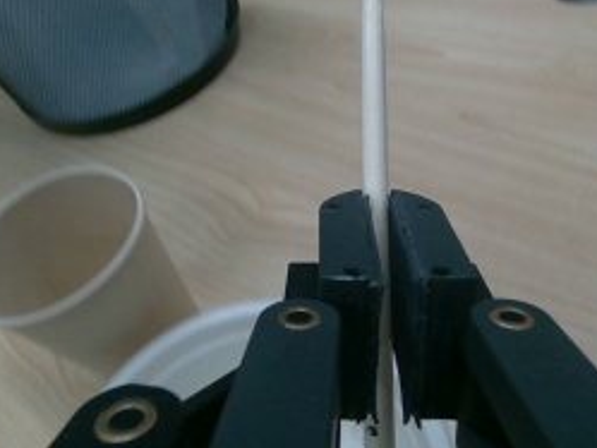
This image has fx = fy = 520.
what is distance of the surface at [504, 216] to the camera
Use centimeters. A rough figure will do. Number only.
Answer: 25
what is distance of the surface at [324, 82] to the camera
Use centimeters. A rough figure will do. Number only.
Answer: 36
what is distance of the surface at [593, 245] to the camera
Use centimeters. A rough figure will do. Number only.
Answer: 23
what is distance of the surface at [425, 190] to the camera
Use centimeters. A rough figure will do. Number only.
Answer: 28
